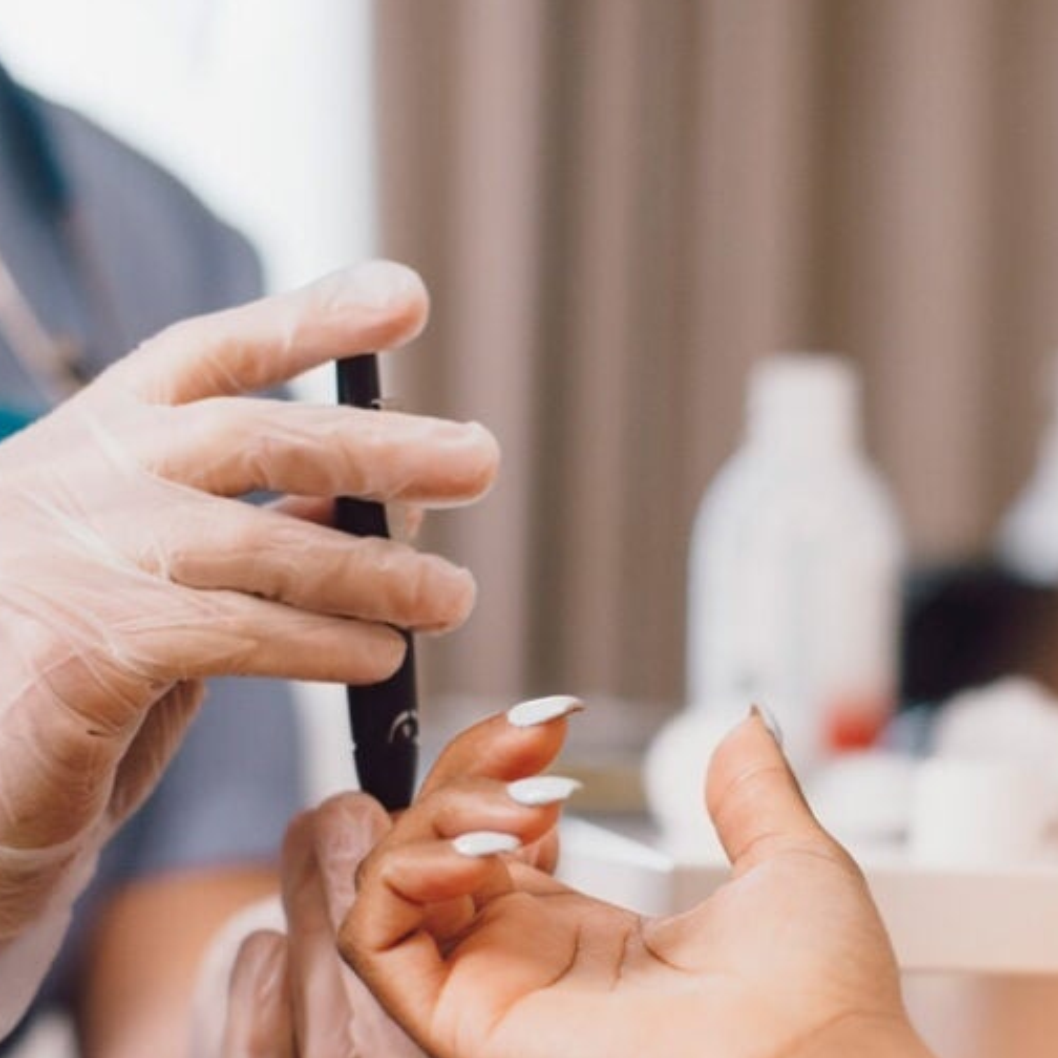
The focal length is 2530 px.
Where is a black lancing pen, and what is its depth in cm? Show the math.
Position in the image: (399, 689)
Endpoints: (355, 357), (393, 809)
Size in the image = √((393 − 355)² + (809 − 357)²) = 454 px
True size ≈ 10.0 cm
Distance = focal length × true size ÷ size in the image = 2530 × 10.0 ÷ 454 = 55.7 cm
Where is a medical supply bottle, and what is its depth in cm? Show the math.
Position in the image: (796, 569)
Endpoints: (796, 357), (800, 765)
Size in the image = √((800 − 796)² + (765 − 357)²) = 408 px
True size ≈ 14.3 cm
Distance = focal length × true size ÷ size in the image = 2530 × 14.3 ÷ 408 = 88.7 cm
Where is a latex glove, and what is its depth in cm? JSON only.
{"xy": [116, 637], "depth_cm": 52.4}
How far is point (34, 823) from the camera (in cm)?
54.8
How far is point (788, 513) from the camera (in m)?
0.89
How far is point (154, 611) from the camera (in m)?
0.52
